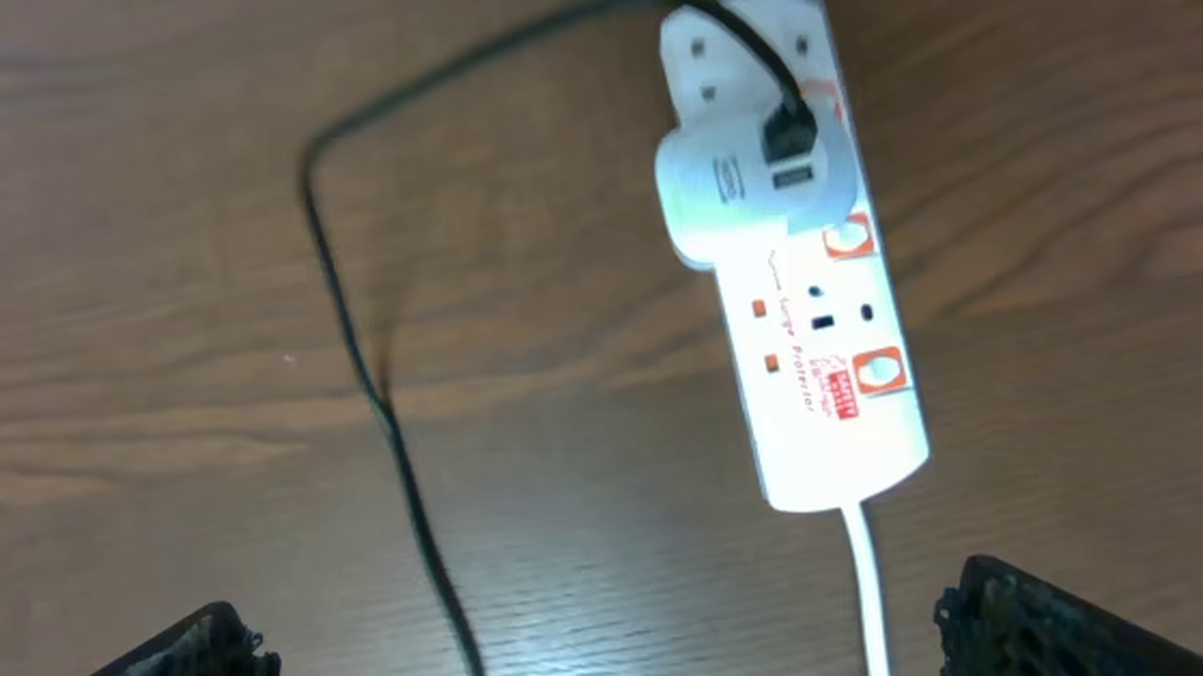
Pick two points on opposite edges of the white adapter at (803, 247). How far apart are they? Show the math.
Physical size ≈ 6.8 cm
Opposite edges: (709, 270), (876, 230)
Size in pixels = √((876 - 709)² + (270 - 230)²) = 172 px
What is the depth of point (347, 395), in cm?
32.4
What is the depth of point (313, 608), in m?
0.326
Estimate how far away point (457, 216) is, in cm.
31.7
